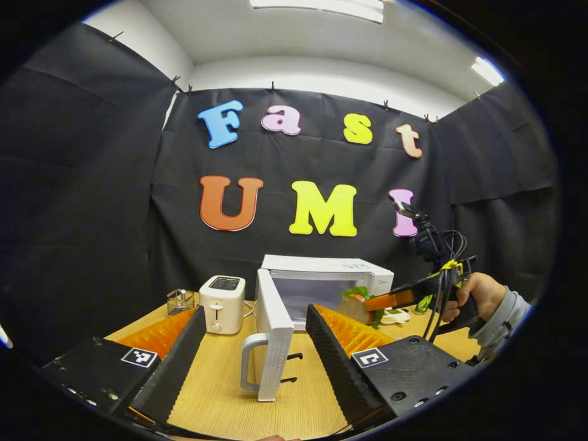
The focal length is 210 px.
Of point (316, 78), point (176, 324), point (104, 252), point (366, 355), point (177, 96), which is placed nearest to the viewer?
point (366, 355)

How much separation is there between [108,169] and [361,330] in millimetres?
942

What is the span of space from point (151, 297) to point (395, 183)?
4.765ft

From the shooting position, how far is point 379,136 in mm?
1060

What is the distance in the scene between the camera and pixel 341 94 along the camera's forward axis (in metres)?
1.094

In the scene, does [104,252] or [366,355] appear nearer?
[366,355]

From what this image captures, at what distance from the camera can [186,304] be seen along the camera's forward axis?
1.640 feet

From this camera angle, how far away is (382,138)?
1058 mm

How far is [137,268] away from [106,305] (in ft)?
0.853

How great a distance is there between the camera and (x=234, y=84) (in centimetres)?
99.1

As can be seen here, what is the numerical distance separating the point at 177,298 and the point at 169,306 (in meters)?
0.043

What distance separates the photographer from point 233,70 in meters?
1.002

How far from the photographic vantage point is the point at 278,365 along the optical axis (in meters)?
0.200

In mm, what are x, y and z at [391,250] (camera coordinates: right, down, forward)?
(505, 169, 955)

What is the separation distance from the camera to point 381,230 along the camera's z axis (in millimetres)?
961

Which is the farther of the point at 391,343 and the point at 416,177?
the point at 416,177

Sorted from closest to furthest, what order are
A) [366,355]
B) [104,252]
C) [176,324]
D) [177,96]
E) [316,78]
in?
[366,355], [176,324], [104,252], [177,96], [316,78]

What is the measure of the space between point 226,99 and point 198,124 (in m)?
0.257

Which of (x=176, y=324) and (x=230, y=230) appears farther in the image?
(x=230, y=230)

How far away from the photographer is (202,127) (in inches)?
36.09

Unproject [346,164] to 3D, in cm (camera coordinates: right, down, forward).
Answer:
(28.6, -33.4, 101.4)

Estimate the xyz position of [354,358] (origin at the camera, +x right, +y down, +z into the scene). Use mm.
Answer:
(30, 68, 67)

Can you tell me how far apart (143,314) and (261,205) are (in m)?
0.854
